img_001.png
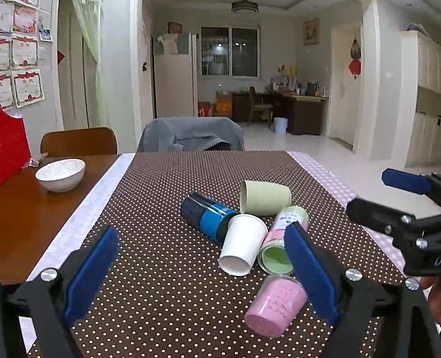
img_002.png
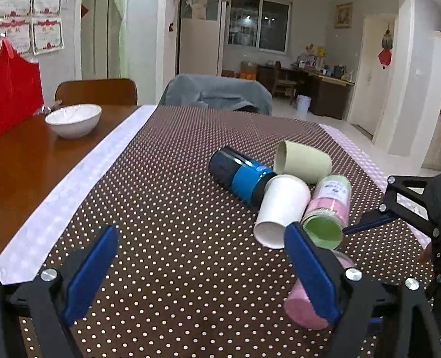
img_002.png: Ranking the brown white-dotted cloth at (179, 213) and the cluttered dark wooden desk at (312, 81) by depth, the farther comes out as the cluttered dark wooden desk.
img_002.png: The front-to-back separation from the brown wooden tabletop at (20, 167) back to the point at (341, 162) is 18.1 cm.
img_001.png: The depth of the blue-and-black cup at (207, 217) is 41.9 cm.
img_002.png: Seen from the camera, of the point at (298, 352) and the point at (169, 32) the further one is the point at (169, 32).
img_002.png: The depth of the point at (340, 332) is 5.0 cm.
